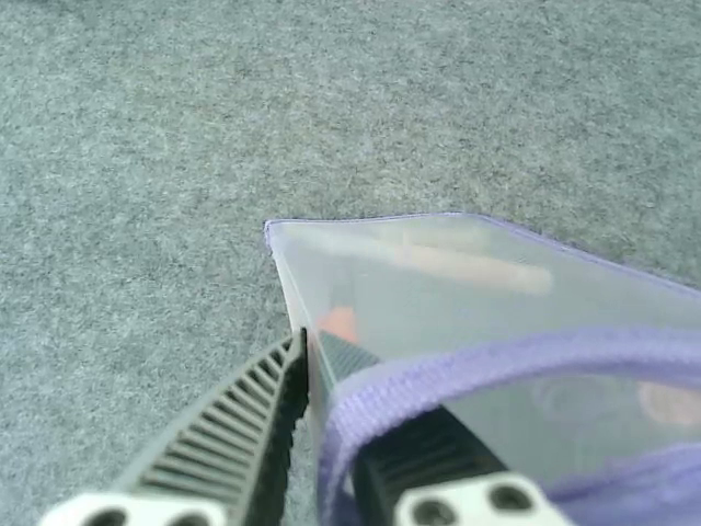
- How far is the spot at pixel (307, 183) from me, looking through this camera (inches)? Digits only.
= 11.9
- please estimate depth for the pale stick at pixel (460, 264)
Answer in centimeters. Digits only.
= 26.8
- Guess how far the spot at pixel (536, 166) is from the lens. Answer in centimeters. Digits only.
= 31.2
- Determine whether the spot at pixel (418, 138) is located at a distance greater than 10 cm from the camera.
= yes
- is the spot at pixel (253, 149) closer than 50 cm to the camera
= yes
